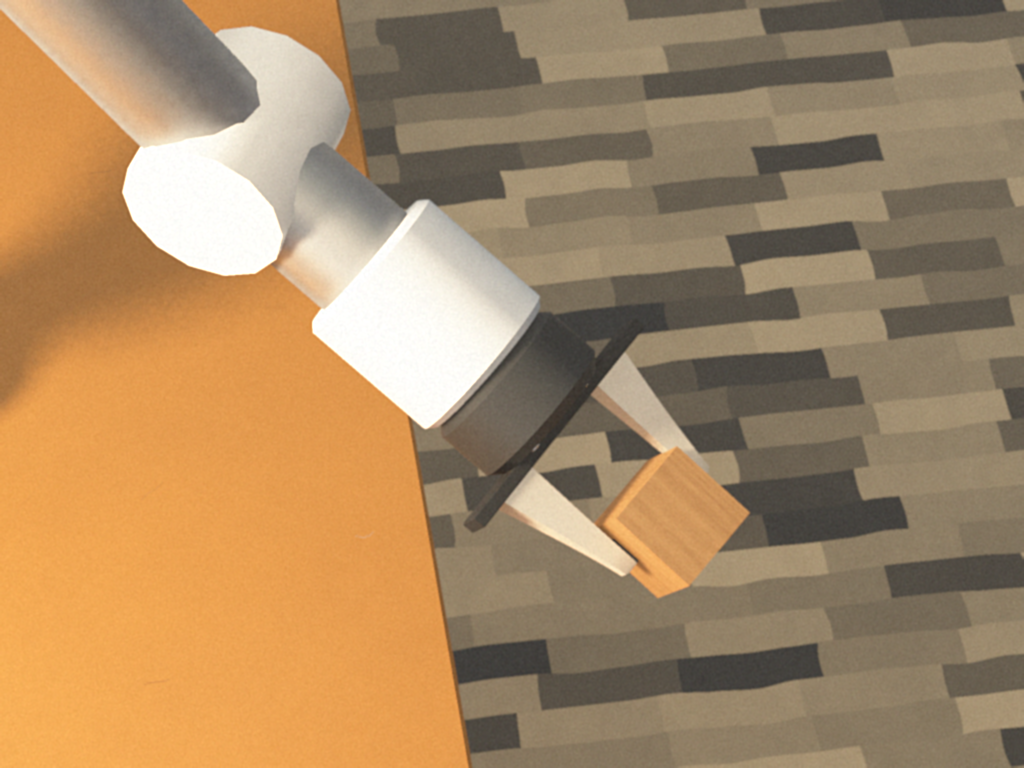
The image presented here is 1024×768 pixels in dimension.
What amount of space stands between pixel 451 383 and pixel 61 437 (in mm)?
260

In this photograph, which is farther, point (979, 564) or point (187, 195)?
point (979, 564)

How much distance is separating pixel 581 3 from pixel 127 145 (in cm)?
121.0

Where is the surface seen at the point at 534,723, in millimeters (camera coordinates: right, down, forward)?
(15, 230, 2593)

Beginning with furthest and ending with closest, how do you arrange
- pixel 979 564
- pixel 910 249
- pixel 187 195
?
pixel 910 249, pixel 979 564, pixel 187 195

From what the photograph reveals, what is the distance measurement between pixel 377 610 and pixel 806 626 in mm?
996

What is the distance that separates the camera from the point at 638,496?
1.587 metres

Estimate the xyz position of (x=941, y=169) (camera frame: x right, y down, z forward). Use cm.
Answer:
(32.8, -16.4, 293.0)

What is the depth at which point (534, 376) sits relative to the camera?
1.569 meters

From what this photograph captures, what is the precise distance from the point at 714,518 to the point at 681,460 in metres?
0.028

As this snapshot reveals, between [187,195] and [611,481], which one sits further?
[611,481]

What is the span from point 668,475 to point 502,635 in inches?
41.69

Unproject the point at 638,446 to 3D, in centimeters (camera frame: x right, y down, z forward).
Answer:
(9.1, 4.5, 275.0)

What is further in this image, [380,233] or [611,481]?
[611,481]

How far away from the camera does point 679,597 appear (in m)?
2.664

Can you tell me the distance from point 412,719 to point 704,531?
0.160 metres

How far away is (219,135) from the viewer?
5.068 ft

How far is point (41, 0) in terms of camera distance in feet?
4.865

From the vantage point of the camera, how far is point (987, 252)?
2.876m

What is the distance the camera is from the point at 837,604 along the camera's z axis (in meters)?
2.662

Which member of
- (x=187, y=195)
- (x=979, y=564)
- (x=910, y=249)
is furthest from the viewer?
(x=910, y=249)

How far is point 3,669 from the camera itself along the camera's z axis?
5.469 feet

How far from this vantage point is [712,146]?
2942mm
